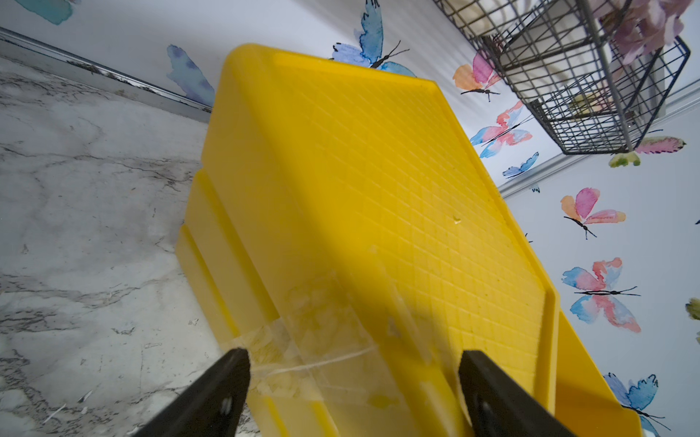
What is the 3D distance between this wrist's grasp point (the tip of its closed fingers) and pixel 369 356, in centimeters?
1.5

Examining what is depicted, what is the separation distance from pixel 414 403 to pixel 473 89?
454 mm

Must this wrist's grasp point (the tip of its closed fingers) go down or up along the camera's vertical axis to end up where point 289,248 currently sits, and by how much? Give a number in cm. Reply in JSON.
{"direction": "up", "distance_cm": 4.1}

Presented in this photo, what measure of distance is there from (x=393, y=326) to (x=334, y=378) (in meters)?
0.043

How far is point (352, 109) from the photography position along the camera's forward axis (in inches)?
4.65

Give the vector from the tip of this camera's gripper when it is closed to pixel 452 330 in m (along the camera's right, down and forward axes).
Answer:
(0.042, -0.008, 0.009)

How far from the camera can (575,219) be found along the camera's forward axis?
1.968ft

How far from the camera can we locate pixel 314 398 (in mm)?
123

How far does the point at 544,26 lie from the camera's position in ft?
0.491

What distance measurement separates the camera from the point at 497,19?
150mm

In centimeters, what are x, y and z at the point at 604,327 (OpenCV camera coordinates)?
(56.8, 22.0, 55.2)

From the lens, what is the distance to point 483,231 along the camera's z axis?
0.164 m

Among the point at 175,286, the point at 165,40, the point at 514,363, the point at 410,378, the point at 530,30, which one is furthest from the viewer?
the point at 165,40

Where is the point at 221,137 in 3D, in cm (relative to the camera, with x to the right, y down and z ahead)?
(-5.6, -3.5, 10.5)

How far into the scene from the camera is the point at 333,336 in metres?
0.095

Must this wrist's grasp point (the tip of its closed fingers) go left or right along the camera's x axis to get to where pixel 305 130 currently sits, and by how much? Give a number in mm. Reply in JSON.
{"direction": "left", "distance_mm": 18}

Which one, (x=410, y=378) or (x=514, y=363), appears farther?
(x=514, y=363)

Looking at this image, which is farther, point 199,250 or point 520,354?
point 199,250

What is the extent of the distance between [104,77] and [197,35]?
0.110 metres

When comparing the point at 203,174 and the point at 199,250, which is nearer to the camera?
the point at 203,174

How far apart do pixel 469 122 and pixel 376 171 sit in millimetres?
444

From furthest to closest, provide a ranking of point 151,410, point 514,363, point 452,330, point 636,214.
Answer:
point 636,214 > point 151,410 > point 514,363 > point 452,330

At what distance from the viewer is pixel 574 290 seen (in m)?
0.592

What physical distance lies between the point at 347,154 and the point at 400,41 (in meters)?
0.295

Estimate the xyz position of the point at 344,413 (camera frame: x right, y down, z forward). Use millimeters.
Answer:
(-4, 77, 107)

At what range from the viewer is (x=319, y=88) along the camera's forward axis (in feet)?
0.351

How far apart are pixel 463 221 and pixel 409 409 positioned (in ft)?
0.344
